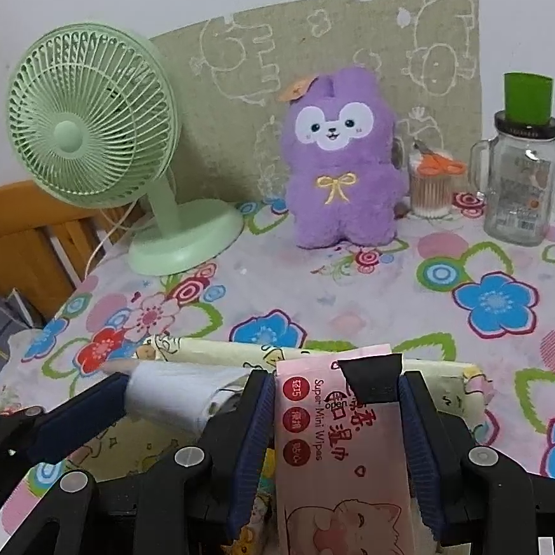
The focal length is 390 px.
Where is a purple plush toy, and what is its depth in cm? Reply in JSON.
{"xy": [343, 191], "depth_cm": 41.0}
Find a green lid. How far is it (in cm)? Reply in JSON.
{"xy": [527, 93], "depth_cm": 31.1}
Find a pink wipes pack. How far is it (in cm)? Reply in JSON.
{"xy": [339, 475], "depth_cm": 10.3}
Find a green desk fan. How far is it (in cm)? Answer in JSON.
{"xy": [92, 119], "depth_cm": 29.2}
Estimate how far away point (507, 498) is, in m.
0.06
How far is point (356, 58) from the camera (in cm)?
43.5
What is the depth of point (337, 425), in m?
0.11
